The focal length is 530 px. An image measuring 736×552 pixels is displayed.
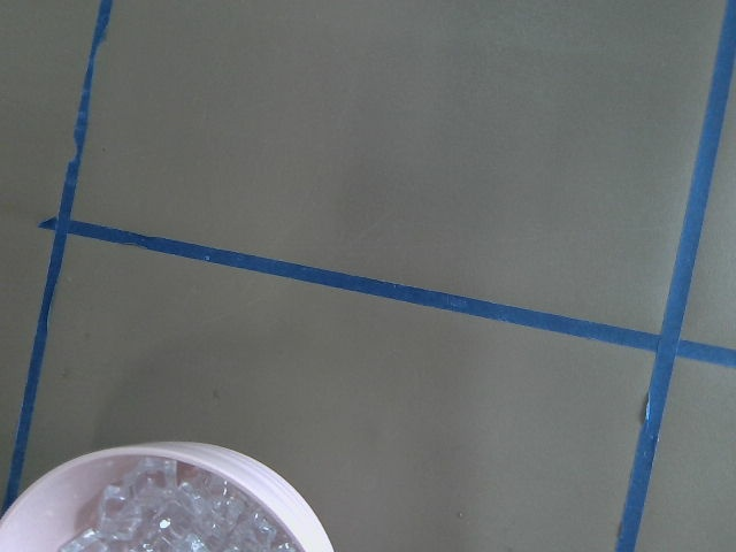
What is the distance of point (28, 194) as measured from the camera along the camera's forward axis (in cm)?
38.2

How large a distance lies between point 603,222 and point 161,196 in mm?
286

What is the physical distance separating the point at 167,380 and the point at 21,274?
13.6 centimetres

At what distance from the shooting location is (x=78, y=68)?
0.378 metres

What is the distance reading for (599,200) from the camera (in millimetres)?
315

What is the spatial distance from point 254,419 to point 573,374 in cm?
20.2

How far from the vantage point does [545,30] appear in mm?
322

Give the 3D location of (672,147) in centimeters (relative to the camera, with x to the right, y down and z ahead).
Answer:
(17.6, -7.4, 30.8)

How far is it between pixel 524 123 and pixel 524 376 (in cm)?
15.3

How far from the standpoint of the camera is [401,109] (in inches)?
13.25

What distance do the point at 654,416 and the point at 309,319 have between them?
0.701 ft

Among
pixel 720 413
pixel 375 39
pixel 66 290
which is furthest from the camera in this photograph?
pixel 66 290

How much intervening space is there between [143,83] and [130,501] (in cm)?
27.4

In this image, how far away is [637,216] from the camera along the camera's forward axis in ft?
1.020

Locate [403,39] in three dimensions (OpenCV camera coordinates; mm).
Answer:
(21, -149, 337)

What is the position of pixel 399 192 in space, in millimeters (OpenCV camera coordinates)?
(19, -52, 336)

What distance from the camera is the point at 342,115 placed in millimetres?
343

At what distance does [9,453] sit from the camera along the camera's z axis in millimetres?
381

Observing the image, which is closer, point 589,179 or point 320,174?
point 589,179

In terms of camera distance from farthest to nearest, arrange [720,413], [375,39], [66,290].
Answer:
[66,290] > [375,39] > [720,413]

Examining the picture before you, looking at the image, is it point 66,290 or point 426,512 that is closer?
point 426,512

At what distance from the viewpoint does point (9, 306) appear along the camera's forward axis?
383mm
